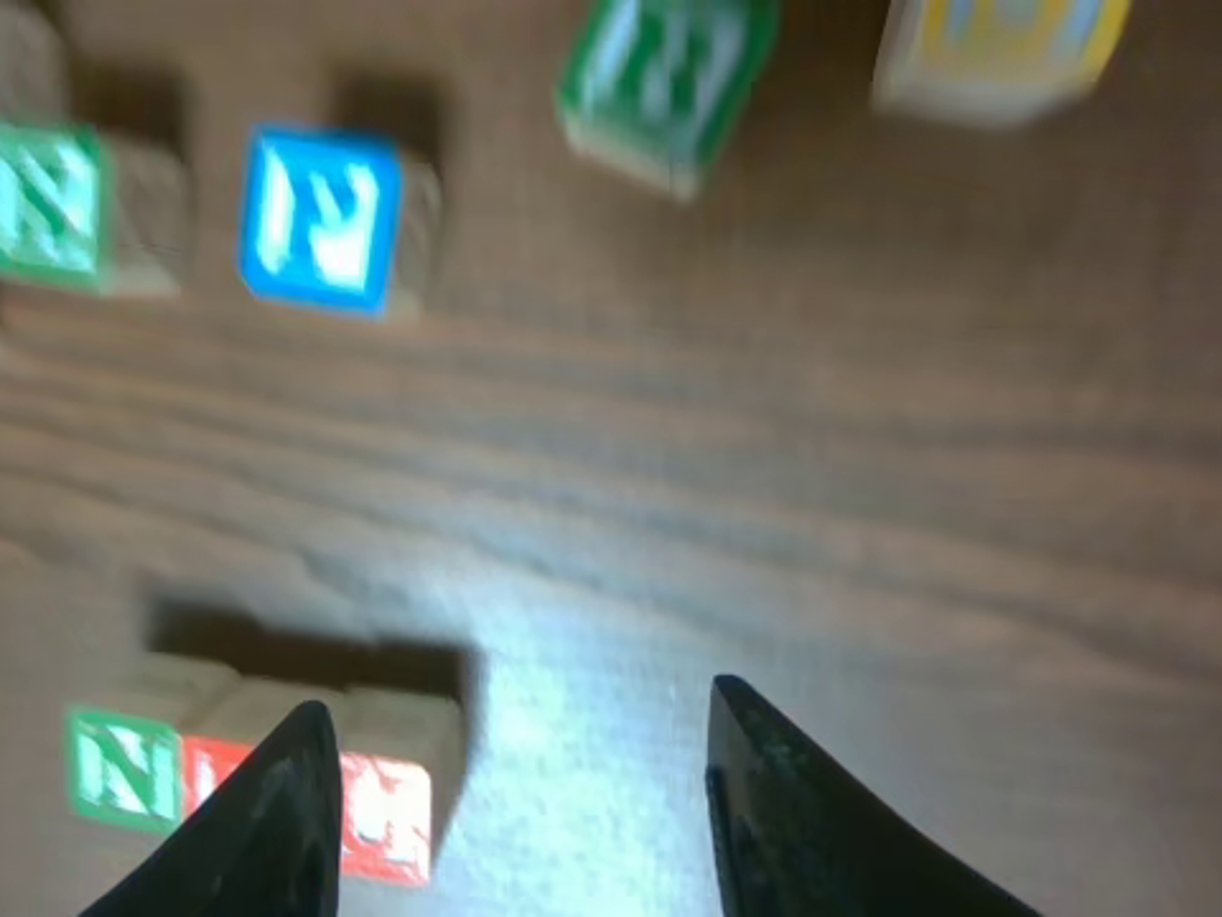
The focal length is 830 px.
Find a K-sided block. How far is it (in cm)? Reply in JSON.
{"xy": [339, 227], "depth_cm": 16.0}
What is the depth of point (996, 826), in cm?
18.9
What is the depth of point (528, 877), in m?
0.22
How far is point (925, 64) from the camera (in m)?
0.14
